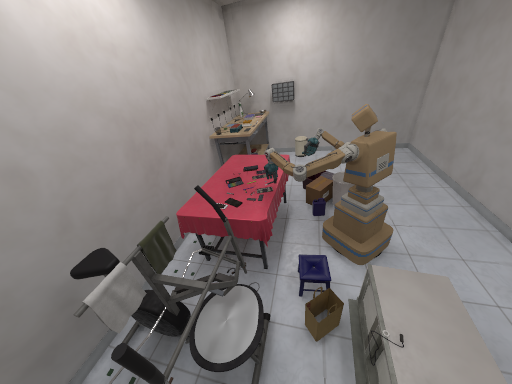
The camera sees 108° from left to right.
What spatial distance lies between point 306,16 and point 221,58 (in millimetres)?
1482

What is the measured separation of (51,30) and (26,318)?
1.653 meters

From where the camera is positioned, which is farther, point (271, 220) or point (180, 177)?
point (180, 177)

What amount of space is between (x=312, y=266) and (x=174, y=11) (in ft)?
9.818

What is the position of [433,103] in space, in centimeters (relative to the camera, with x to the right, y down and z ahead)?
(274.4, -136.8, 290.0)

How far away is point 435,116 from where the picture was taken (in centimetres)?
284.6

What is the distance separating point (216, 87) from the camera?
3038 millimetres

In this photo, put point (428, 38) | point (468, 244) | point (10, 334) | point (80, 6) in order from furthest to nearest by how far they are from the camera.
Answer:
point (428, 38)
point (468, 244)
point (80, 6)
point (10, 334)

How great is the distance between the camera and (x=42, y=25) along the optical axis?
1068 millimetres

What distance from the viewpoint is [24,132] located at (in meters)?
1.011

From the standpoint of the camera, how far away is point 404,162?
3185mm

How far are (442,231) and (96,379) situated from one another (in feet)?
10.567

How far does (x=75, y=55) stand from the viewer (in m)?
1.220

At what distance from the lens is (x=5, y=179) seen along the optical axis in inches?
37.47

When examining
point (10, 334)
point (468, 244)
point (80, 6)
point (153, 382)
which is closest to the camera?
point (153, 382)

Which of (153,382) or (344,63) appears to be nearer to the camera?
(153,382)

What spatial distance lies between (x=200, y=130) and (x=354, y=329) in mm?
2691

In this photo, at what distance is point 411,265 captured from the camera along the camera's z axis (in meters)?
1.679

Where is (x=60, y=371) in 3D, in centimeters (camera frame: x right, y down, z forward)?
(-123.5, 113.4, 118.5)

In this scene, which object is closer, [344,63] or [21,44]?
[21,44]

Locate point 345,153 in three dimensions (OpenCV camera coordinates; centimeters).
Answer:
(64.1, -27.6, 134.3)

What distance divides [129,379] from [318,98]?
429.1 centimetres

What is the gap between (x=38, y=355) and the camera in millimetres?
1085
